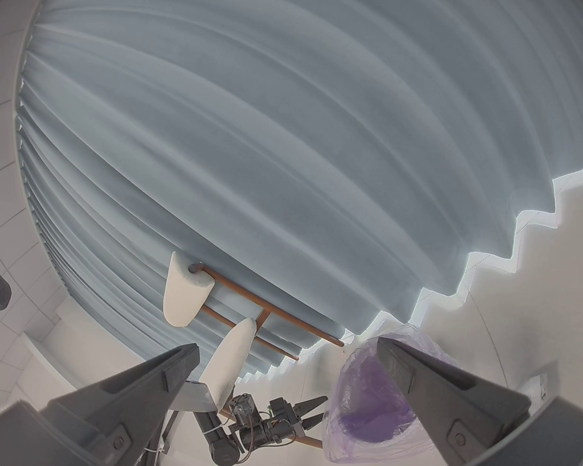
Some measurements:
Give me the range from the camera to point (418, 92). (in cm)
approximately 26.2 cm
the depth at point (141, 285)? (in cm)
approximately 86.0 cm
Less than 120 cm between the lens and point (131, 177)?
yes
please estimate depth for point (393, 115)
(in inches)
approximately 12.9 in
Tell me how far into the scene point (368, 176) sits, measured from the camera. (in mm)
approximately 390 mm
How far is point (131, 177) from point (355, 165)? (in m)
approximately 0.683 m
